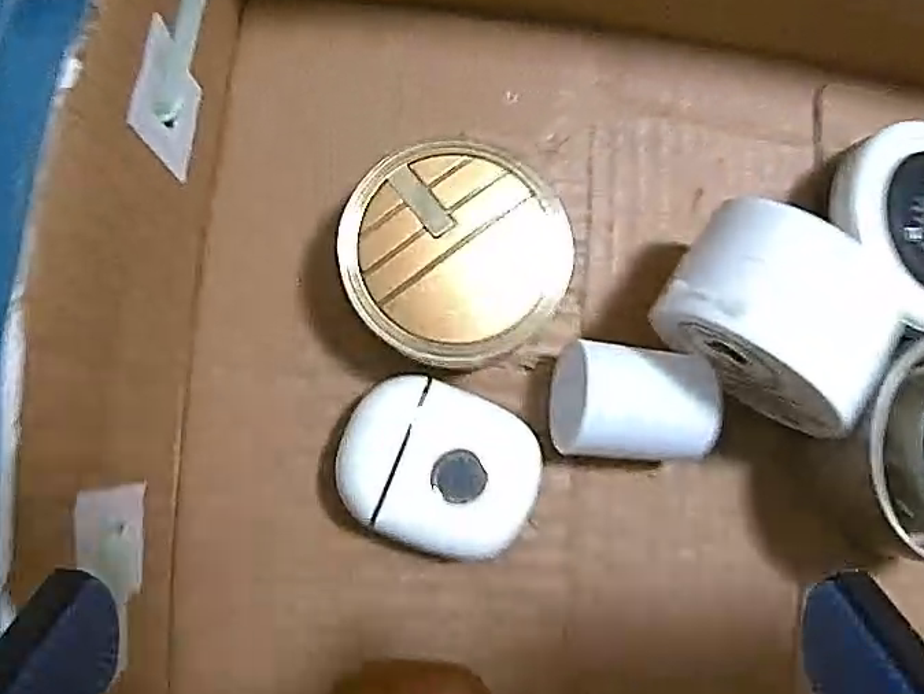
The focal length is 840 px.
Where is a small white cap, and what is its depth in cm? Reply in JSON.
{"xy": [636, 403], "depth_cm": 22.9}
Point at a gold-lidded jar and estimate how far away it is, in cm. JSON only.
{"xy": [458, 257], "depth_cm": 23.0}
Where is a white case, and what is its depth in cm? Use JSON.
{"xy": [438, 472], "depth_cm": 22.7}
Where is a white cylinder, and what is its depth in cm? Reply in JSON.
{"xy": [780, 312], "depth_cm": 20.6}
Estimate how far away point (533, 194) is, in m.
0.235
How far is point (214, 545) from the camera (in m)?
0.242
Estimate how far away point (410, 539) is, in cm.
22.8
